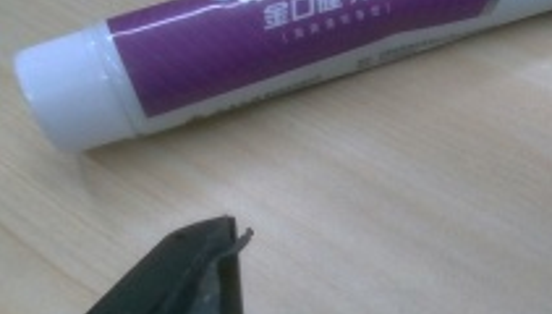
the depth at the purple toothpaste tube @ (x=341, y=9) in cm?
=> approximately 15.3 centimetres
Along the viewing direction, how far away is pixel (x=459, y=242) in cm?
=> approximately 14.0 centimetres
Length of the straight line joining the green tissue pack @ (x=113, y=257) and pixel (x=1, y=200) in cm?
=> not in this picture
